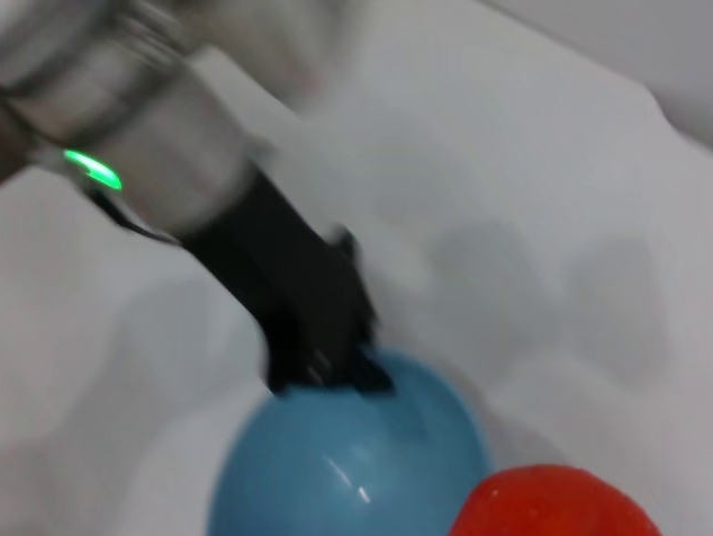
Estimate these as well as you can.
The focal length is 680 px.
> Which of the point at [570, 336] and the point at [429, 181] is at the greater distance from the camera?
the point at [429, 181]
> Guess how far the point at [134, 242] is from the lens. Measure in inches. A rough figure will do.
approx. 22 inches
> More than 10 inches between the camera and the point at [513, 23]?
yes
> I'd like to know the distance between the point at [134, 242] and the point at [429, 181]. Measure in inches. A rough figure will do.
approx. 10 inches
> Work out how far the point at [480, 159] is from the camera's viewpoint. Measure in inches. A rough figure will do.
approx. 20 inches
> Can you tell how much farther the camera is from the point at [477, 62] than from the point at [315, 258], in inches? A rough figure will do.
approx. 11 inches
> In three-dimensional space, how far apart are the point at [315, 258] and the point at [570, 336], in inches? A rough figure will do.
approx. 8 inches
